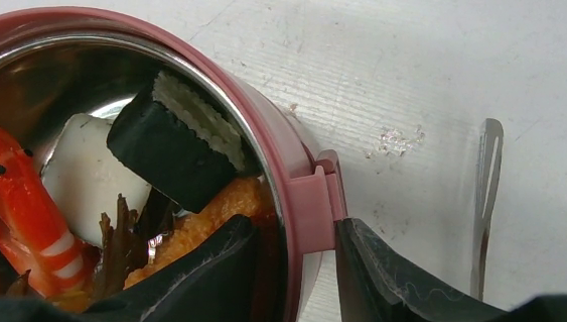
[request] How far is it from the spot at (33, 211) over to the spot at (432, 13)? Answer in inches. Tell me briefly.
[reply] Straight line: 9 inches.
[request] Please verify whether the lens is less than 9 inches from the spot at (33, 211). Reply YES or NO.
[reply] YES
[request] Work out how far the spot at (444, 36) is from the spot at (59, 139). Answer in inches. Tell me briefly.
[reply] Straight line: 9 inches.
